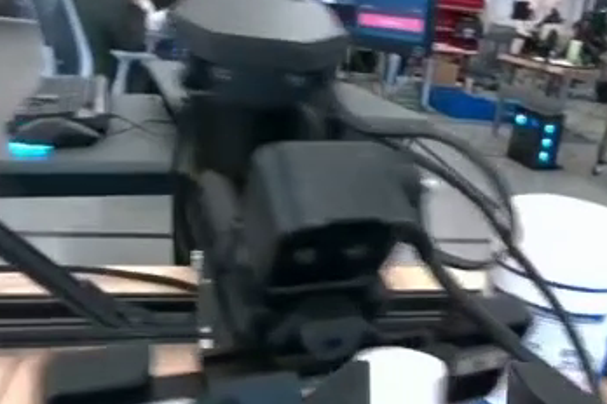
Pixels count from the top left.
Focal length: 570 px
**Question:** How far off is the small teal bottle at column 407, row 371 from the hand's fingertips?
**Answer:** 44 millimetres

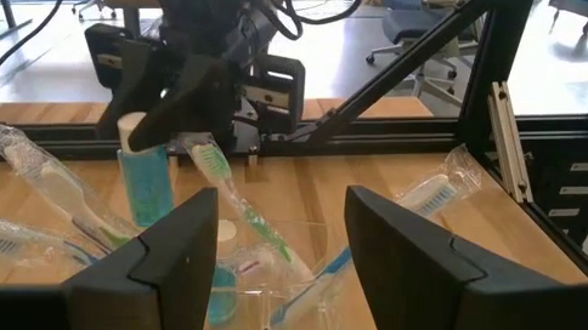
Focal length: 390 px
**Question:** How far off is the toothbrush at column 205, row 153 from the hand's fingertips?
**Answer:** 142 millimetres

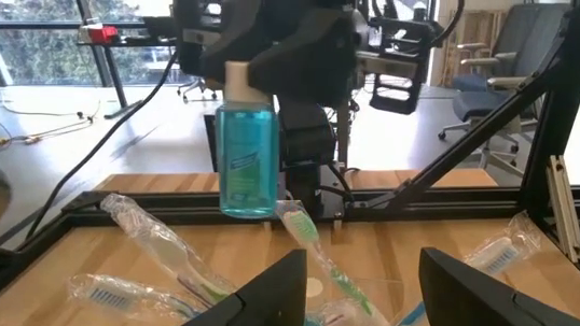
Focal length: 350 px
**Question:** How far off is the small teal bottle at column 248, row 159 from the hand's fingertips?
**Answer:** 112 millimetres

